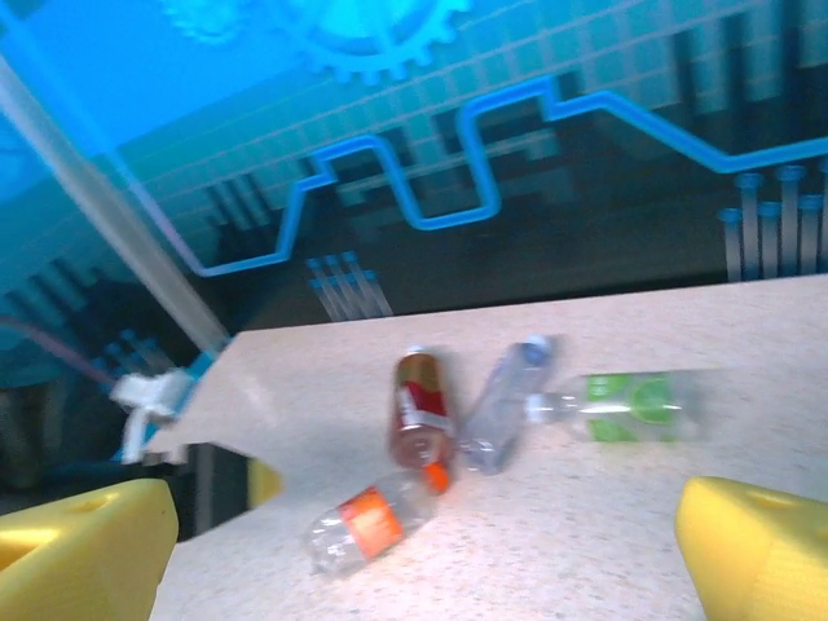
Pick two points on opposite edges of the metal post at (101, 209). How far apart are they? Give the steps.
Actual span ≈ 6.9 cm
Opposite edges: (89, 220), (119, 194)
Apparent span = sqrt((119 - 89)^2 + (220 - 194)^2) = 40 px
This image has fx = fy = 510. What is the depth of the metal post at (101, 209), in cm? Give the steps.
Distance from the camera = focal length * actual span / apparent span = 510 * 6.9 / 40 = 88.0 cm
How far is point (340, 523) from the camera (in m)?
0.495
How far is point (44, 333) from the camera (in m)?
0.802
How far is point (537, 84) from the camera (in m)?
0.555
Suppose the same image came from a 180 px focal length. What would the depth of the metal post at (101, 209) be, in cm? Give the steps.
Distance from the camera = focal length * actual span / apparent span = 180 * 6.9 / 40 = 31.1 cm
